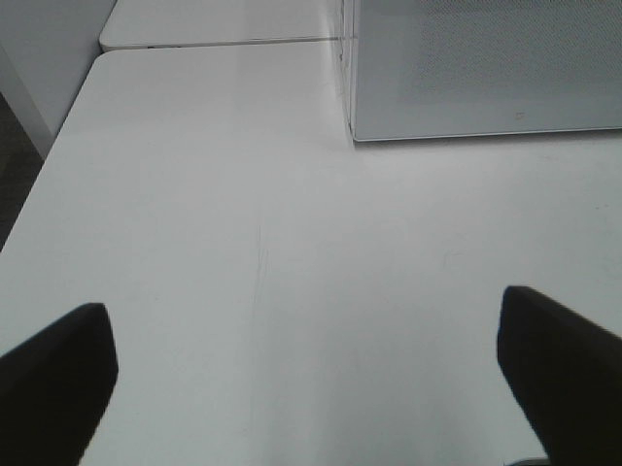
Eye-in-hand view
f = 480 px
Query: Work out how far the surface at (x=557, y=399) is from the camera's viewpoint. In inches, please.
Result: 3.9 inches
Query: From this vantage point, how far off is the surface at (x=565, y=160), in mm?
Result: 517 millimeters
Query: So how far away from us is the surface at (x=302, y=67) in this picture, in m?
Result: 0.660 meters
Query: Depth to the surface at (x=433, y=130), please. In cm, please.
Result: 52.6 centimeters
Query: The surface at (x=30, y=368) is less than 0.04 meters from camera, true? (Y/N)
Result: N
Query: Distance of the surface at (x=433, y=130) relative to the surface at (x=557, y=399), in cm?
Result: 45.4 centimeters
